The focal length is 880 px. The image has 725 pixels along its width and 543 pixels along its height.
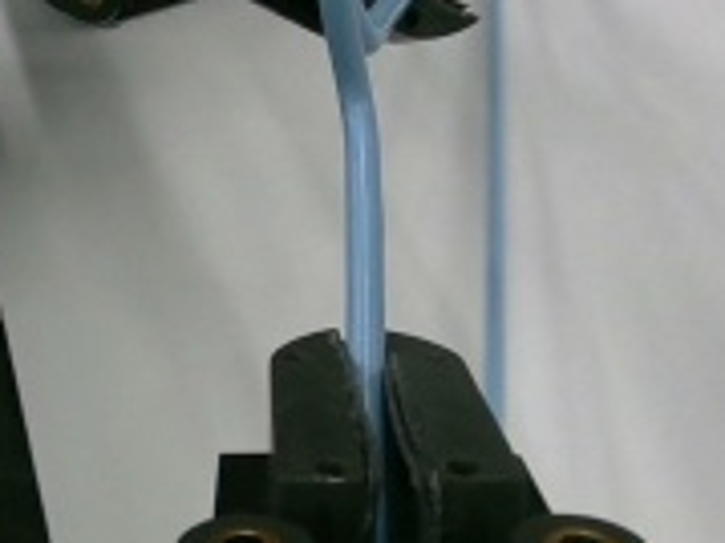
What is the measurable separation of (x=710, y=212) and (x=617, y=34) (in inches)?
2.94

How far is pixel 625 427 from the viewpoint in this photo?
21.7 centimetres

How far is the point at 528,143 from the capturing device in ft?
0.899

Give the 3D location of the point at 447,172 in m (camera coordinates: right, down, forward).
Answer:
(0.025, -0.029, 0.274)

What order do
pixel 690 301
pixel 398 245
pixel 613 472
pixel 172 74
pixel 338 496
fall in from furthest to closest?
pixel 172 74
pixel 398 245
pixel 690 301
pixel 613 472
pixel 338 496

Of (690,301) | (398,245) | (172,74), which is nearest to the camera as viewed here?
(690,301)

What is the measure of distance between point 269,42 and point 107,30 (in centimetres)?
7.1

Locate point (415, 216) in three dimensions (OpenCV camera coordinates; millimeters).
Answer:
(15, -16, 266)

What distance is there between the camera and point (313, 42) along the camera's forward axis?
31.8 centimetres

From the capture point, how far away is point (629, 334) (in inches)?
9.12

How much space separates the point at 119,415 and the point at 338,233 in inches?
3.31

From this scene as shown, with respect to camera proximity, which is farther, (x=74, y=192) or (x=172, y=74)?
(x=172, y=74)

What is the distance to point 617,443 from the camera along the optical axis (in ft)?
0.705

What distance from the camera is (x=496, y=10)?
31.0 cm

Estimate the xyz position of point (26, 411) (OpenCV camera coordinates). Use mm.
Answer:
(-100, 41, 250)

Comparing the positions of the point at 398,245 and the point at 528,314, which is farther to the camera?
the point at 398,245

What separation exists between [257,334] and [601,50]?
141 millimetres

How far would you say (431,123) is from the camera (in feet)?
0.938

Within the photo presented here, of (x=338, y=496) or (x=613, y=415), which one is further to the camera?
(x=613, y=415)

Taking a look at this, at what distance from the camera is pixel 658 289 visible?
0.238 meters

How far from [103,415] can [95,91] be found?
138 millimetres

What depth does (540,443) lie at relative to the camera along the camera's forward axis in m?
0.219

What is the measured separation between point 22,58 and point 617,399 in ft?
0.860
